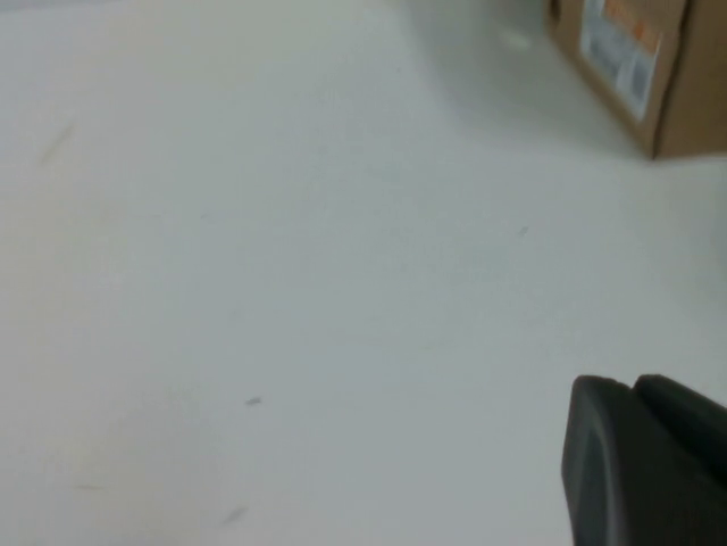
For this image, determine the depth of the spot at pixel (551, 449). Report lengths in inches. Roughly is fine. Digits only. -> 10
Distance of the spot at pixel (556, 403) from the lens (inches)? Roughly is fine. Digits only. -> 10
